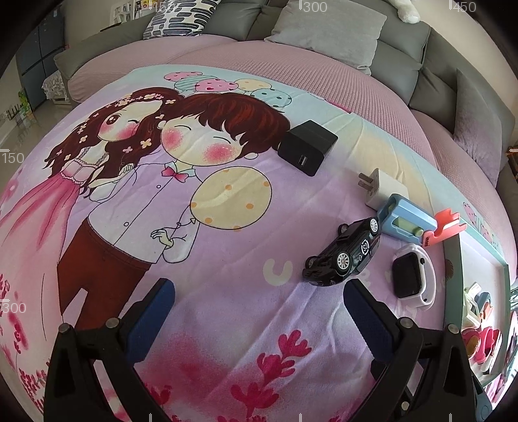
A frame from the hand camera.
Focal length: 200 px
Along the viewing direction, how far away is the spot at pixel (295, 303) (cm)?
12.3 cm
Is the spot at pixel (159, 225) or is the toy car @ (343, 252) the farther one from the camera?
The spot at pixel (159, 225)
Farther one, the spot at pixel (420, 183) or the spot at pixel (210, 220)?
The spot at pixel (420, 183)
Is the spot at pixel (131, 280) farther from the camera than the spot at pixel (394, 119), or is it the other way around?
The spot at pixel (394, 119)
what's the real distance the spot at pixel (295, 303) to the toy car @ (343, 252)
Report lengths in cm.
4.6 cm
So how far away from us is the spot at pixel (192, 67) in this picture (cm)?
29.0 cm
